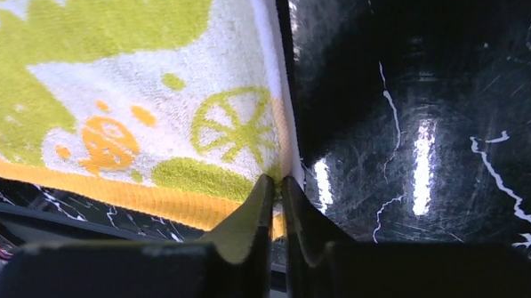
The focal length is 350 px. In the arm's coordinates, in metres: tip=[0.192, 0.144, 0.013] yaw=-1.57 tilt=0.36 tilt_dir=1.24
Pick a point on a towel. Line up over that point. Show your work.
Towel: pixel (142, 99)
Going straight down, the gripper lands at: (277, 183)
Offset right in the picture ≈ -0.058 m
Offset up in the picture ≈ 0.031 m
Picture right, in the arm's axes = (cos(yaw), sin(yaw)) = (cos(-1.57), sin(-1.57)) = (0.001, -1.000)
Picture up, in the arm's axes = (-sin(yaw), cos(yaw)) = (1.000, 0.001)
Move = offset right × picture right + offset up × picture up = -0.058 × (0.001, -1.000) + 0.031 × (1.000, 0.001) = (0.031, 0.058) m
Target = tip + move = (0.192, 0.144) + (0.031, 0.058) = (0.223, 0.202) m
Length of the move = √(0.031² + 0.058²) = 0.066 m
Lined up before moving (within 0.02 m)? 0.066 ≥ 0.02, so no
